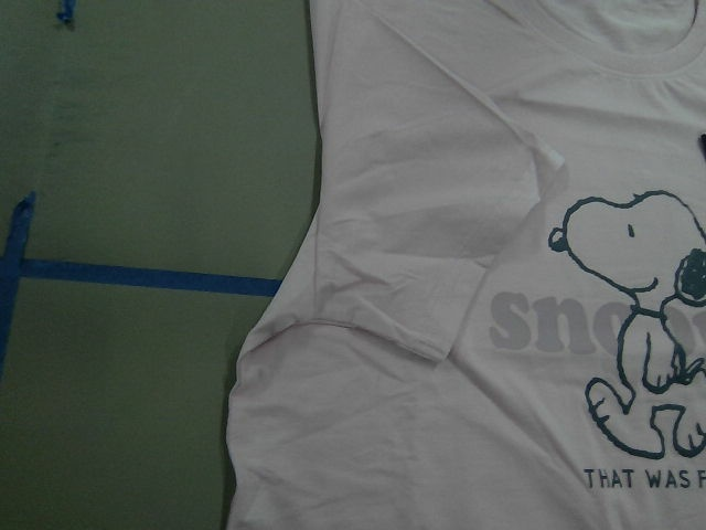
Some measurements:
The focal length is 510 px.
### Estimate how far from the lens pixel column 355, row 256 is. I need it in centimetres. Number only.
30.1

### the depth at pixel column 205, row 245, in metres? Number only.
0.289

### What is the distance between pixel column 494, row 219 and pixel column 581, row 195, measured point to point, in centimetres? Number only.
6.6

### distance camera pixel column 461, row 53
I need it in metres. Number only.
0.348

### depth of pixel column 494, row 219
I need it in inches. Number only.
12.8

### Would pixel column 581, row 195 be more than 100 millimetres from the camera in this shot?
yep

